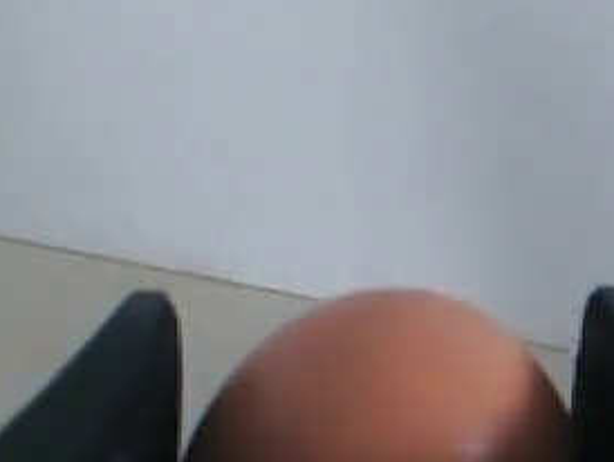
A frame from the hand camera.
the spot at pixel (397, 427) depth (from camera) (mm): 101
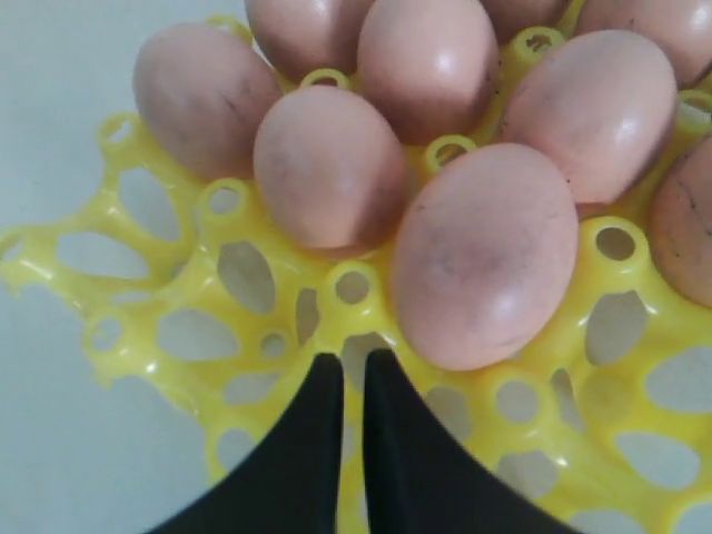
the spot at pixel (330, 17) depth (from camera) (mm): 173
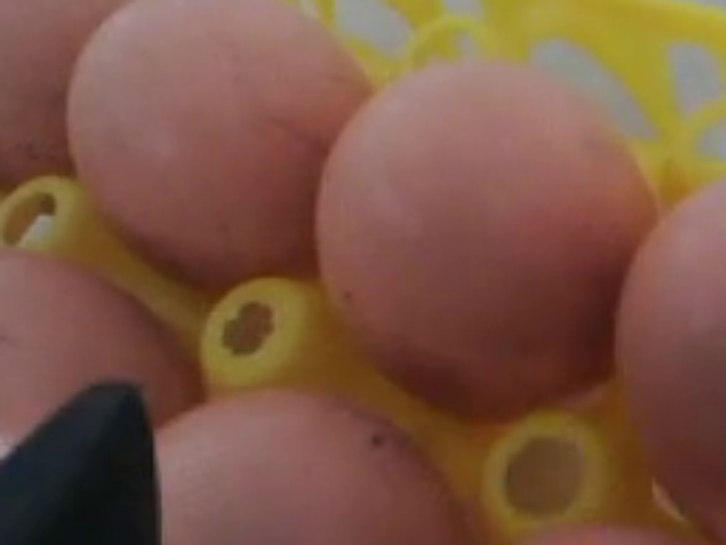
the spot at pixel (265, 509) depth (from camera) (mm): 152
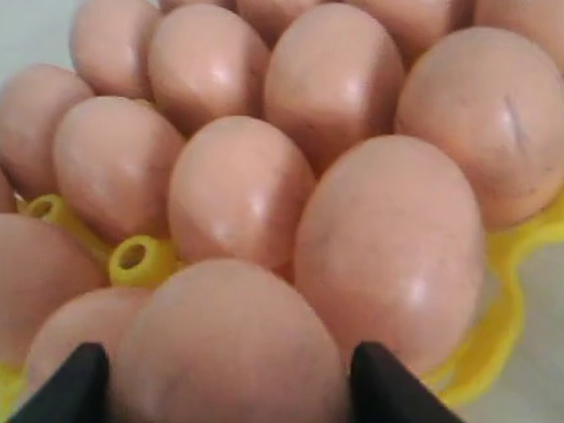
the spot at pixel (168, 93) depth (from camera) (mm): 219
